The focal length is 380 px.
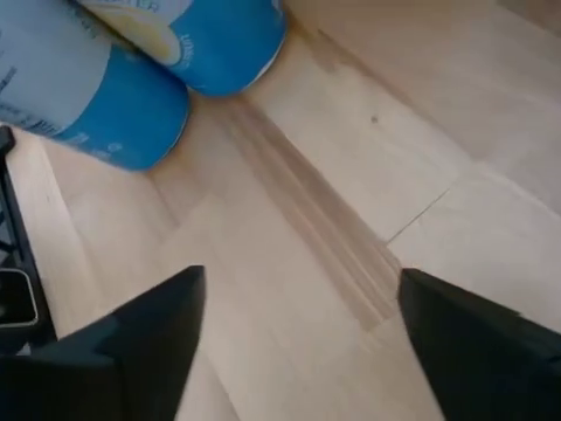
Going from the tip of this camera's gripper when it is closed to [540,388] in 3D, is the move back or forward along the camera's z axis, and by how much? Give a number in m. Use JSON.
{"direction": "back", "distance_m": 0.050}

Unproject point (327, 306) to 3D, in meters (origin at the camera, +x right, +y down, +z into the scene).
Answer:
(0.019, 0.038, 0.151)

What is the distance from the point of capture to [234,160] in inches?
7.46

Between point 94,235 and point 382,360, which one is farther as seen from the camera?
point 94,235

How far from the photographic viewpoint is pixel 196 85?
0.187 meters

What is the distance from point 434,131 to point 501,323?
9.2 cm

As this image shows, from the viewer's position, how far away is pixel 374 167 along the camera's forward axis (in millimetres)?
155

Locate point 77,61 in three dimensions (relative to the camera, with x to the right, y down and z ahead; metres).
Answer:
(-0.081, -0.060, 0.148)

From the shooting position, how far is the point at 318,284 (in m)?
0.155

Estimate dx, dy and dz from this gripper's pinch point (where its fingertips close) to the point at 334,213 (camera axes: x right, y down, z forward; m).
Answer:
(0.016, -0.018, 0.049)

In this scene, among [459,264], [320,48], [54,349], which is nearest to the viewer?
[54,349]

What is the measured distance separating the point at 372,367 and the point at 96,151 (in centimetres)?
15.8

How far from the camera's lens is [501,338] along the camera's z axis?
67 millimetres

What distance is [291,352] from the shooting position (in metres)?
0.154

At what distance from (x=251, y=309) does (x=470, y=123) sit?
11.4cm

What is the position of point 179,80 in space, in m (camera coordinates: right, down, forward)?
(-0.053, -0.069, 0.198)

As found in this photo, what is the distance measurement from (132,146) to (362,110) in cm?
11.3

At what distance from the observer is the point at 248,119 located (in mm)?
191

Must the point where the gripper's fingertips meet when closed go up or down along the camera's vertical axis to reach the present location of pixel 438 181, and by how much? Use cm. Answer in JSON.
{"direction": "up", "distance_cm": 3.0}

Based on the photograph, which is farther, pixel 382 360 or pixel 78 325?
pixel 78 325

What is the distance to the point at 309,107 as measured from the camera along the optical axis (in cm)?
17.6

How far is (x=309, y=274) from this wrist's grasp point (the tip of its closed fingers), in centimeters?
4.9

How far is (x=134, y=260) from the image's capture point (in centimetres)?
20.7

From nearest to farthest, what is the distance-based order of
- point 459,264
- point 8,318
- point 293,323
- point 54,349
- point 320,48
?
point 54,349, point 459,264, point 293,323, point 320,48, point 8,318

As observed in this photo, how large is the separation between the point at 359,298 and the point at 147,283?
0.373 ft

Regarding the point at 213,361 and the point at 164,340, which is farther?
the point at 213,361

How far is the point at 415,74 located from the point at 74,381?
0.156 metres
